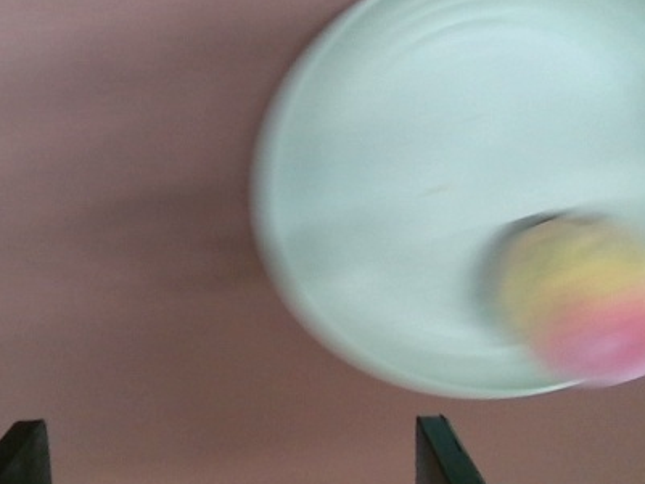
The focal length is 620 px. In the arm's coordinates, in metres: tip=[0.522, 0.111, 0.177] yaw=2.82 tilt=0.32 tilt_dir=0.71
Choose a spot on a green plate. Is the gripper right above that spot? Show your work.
Green plate: pixel (521, 79)
Where the gripper would land: (302, 198)
Offset right in the image ≈ 0.099 m
Offset up in the image ≈ 0.060 m
Image right, in the arm's axes = (cos(yaw), sin(yaw)) = (cos(2.82), sin(2.82)) = (-0.949, 0.316)
Image up, in the arm's axes = (-sin(yaw), cos(yaw)) = (-0.316, -0.949)
Move = offset right × image right + offset up × image up = 0.099 × (-0.949, 0.316) + 0.060 × (-0.316, -0.949) = (-0.113, -0.026) m
New position = tip + move = (0.522, 0.111) + (-0.113, -0.026) = (0.409, 0.085) m
Distance to move = √((-0.113)² + (-0.026)²) = 0.116 m
Lined up (within 0.02 m)? 0.116 ≥ 0.02, so no
